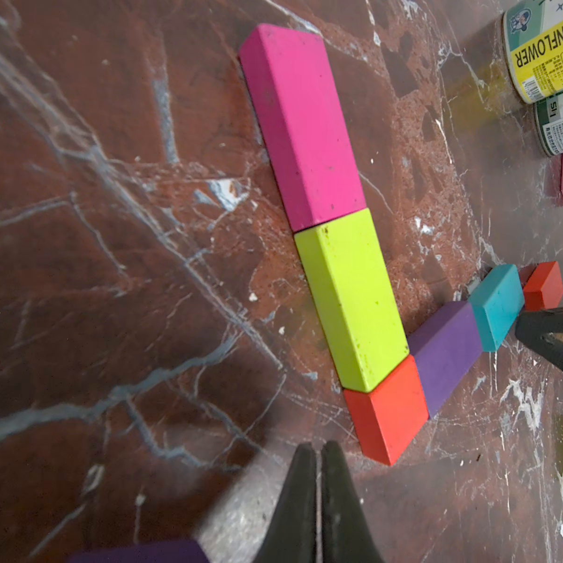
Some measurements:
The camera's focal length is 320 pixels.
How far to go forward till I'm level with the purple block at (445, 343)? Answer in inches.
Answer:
2.4 in
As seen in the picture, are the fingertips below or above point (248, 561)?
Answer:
above
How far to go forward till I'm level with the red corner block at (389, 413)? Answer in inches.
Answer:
1.0 in
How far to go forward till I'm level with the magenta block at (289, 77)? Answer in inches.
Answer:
2.3 in
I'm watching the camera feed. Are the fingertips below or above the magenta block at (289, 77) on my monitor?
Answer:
below
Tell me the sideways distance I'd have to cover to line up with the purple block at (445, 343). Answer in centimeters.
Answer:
6.1 cm right
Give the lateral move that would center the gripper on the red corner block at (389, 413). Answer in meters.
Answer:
0.027 m right
